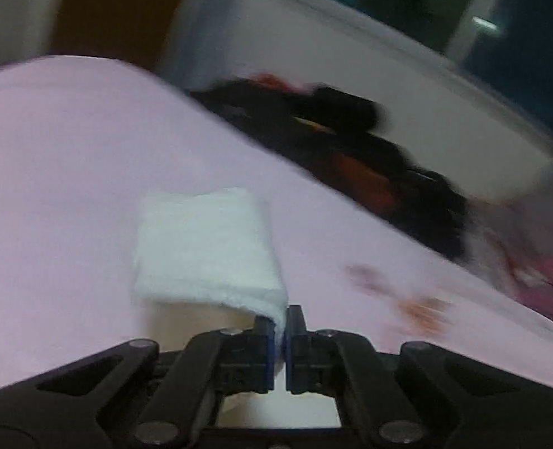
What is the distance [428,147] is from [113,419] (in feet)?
6.46

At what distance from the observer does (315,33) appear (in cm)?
173.3

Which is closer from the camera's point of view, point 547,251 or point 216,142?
point 216,142

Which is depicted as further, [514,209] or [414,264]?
[514,209]

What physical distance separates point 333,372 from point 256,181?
38.8 cm

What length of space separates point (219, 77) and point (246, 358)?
76.55 inches

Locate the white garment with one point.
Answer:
(206,248)

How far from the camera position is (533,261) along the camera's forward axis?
133.2 cm

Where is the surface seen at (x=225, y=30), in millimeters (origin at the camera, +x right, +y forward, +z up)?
(-236, 1752, 883)

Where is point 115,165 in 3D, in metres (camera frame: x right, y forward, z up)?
(-0.157, 0.382, 0.057)

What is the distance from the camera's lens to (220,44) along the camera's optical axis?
1790 mm

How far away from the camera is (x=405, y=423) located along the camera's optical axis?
63 mm

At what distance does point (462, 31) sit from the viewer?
163.9cm

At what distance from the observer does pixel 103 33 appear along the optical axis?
193.0 cm

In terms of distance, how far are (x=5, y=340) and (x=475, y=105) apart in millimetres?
1971

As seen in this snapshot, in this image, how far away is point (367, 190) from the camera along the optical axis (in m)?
1.15

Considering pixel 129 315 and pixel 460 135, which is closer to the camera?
pixel 129 315

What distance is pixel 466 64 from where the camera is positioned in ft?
5.59
